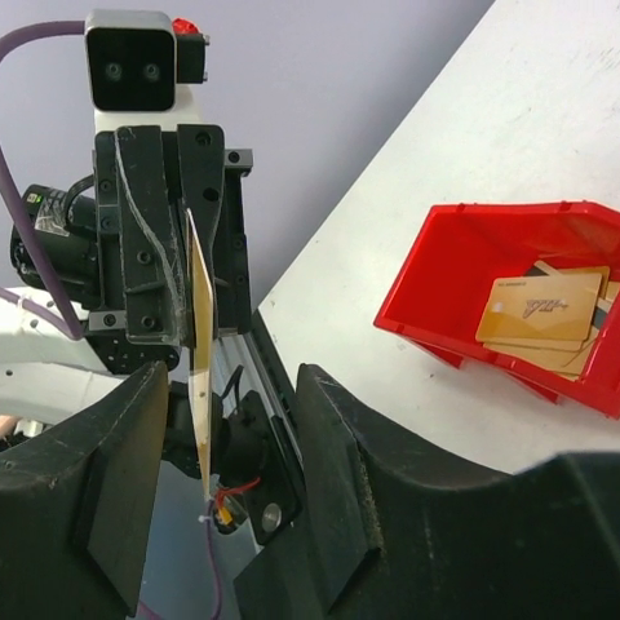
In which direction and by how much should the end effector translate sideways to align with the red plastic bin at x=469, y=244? 20.0 cm right, roughly.
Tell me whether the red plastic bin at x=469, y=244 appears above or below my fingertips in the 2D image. In the 2D image, the red plastic bin at x=469, y=244 is above the fingertips.
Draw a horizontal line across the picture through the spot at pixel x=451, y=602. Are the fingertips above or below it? The fingertips appear above the spot at pixel x=451, y=602 in the picture.
